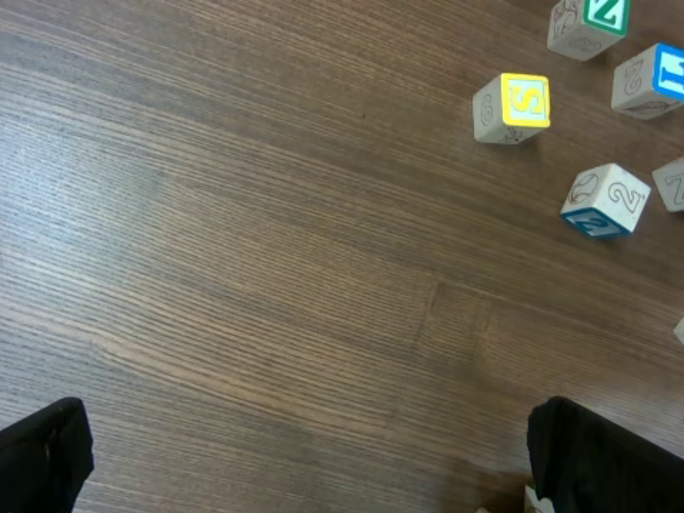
If the gripper were to line up with the blue-faced cube located at [607, 197], would it shift left or right?
Answer: right
If the gripper were to line up with the yellow-faced cube located at [511, 106], would it shift left or right?
Answer: right
